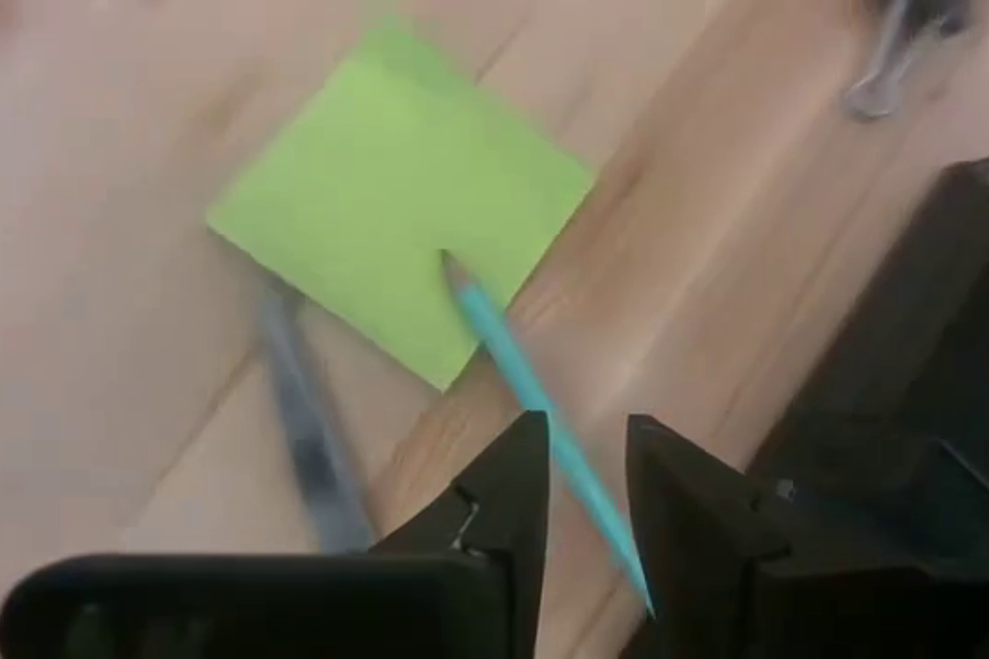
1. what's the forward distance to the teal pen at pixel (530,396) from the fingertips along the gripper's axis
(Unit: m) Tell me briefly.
Around 0.053 metres to go.
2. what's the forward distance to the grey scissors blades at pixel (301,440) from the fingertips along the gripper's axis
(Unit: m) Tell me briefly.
Around 0.040 metres to go.
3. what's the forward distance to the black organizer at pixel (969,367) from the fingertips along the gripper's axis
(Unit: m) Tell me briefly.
Around 0.089 metres to go.
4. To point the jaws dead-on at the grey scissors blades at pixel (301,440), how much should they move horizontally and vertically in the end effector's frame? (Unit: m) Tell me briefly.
Go 0.071 metres to the left and 0.025 metres down.
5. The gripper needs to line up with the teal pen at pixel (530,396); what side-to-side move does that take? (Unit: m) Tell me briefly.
From here, 0.011 metres to the left.
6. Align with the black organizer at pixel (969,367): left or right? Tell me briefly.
Should be right.
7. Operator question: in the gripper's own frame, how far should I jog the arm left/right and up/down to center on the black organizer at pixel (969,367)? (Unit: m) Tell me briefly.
Shift 0.140 metres to the right and 0.026 metres down.
